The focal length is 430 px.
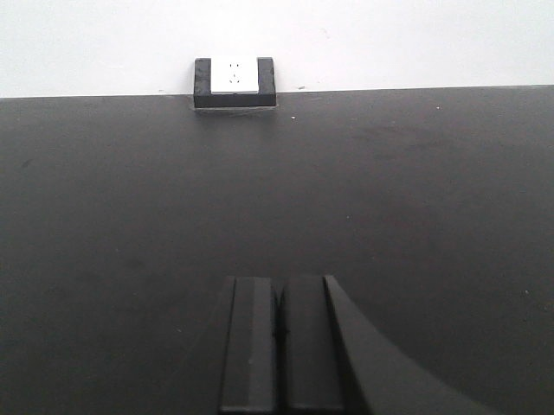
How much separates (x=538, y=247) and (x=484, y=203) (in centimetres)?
8.1

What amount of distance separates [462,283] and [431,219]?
9.7 cm

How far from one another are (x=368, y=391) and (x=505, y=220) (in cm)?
42.9

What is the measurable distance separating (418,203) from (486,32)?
1.729ft

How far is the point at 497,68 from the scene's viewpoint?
2.789ft

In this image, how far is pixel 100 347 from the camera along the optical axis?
0.30m

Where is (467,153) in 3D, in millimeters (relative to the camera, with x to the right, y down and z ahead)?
(257, -55, 583)

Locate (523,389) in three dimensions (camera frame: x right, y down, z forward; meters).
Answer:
(0.155, 0.123, 0.271)

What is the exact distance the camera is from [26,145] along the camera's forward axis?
617 millimetres

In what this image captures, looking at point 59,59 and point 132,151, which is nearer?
point 132,151

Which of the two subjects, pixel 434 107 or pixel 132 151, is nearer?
pixel 132 151

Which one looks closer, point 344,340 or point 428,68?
point 344,340

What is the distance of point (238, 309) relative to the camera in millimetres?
98

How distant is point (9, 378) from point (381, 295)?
0.27m

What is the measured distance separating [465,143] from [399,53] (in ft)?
0.97

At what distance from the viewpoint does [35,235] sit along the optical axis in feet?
1.38

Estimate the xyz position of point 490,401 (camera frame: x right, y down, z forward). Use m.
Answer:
(0.131, 0.128, 0.265)

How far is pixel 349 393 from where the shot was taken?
0.07 m

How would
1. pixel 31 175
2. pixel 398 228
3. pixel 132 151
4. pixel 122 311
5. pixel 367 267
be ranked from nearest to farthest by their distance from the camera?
pixel 122 311 < pixel 367 267 < pixel 398 228 < pixel 31 175 < pixel 132 151

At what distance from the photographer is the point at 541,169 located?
0.54 m

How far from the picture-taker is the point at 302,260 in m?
0.38

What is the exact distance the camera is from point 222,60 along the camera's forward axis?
0.79m

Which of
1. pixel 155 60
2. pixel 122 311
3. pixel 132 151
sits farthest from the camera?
pixel 155 60
